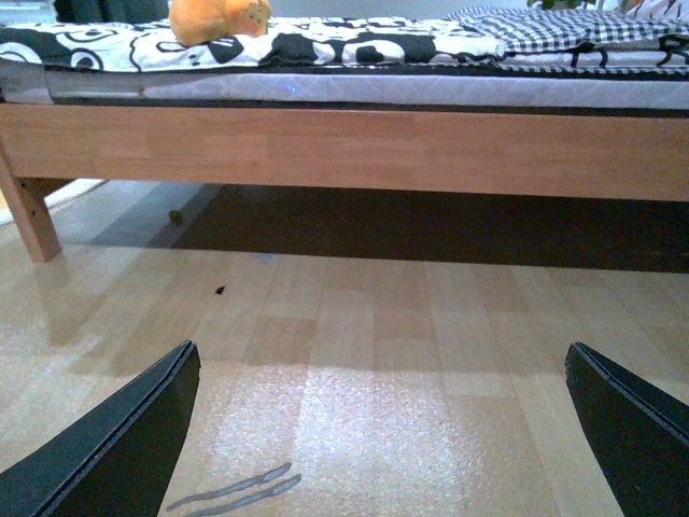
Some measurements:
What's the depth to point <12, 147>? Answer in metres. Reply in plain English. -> The camera is separated from point <12, 147> by 0.984 metres.
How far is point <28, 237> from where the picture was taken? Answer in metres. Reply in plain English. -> Relative to the camera, point <28, 237> sits at a depth of 1.103 metres.
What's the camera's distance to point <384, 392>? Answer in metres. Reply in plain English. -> Looking through the camera, point <384, 392> is about 0.784 metres away.
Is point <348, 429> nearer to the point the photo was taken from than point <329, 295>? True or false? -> True.
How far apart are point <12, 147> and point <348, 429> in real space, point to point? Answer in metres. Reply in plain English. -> The distance from point <12, 147> to point <348, 429> is 0.987 metres.
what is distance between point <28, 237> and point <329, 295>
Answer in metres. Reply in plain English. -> The distance from point <28, 237> to point <329, 295> is 0.802 metres.
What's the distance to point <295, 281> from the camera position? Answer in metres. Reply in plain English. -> From where the picture was taken, point <295, 281> is about 1.081 metres away.
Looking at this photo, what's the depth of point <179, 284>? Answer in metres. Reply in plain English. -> Point <179, 284> is at a depth of 1.066 metres.
